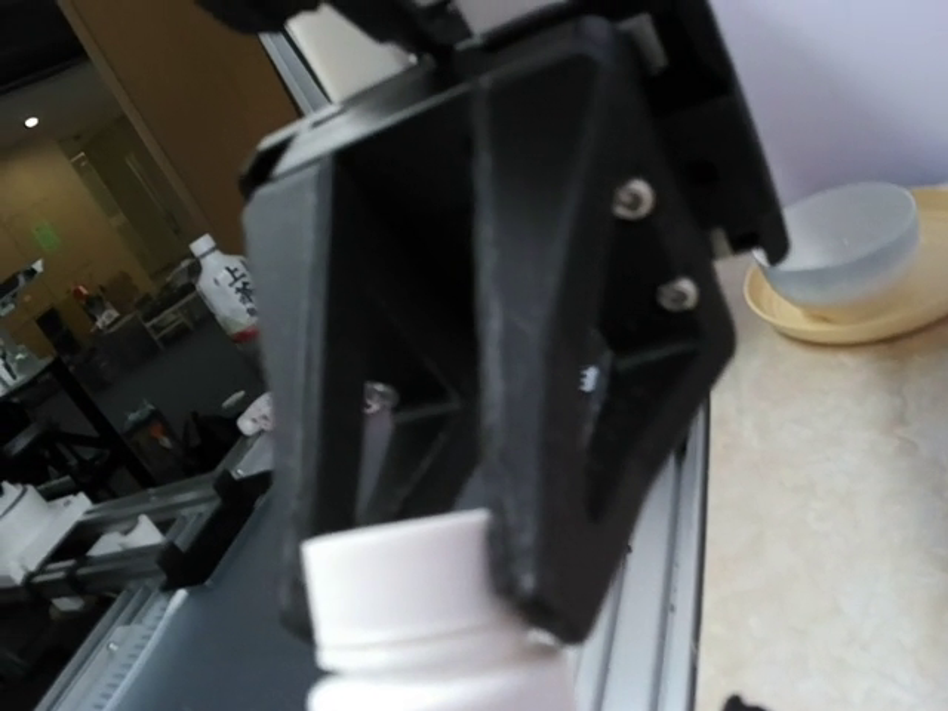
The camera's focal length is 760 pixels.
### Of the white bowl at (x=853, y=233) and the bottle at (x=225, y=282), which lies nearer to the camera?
the white bowl

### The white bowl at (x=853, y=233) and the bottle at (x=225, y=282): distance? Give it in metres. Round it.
0.68 m

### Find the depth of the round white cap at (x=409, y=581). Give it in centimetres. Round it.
8 cm

